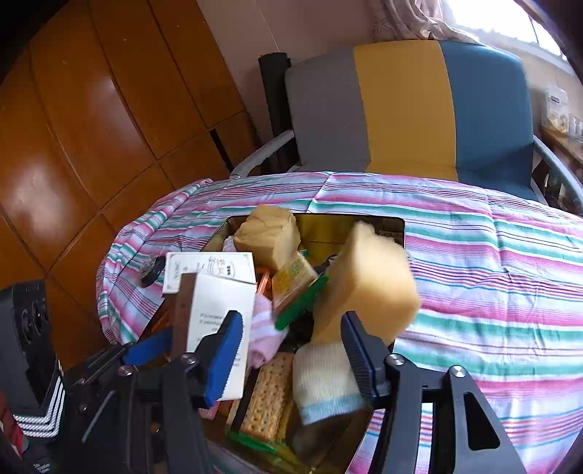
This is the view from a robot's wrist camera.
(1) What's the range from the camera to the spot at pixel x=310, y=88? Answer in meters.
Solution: Depth: 0.810 m.
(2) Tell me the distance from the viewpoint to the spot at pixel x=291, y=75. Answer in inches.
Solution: About 32.2 in.
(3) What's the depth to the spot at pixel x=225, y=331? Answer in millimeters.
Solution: It's 98 mm away.
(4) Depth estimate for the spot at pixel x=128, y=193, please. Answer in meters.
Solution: The depth is 0.819 m.
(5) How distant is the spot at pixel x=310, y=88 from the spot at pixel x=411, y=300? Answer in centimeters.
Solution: I get 104.2 cm.
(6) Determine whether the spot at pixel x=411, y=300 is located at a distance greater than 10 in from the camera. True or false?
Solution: false
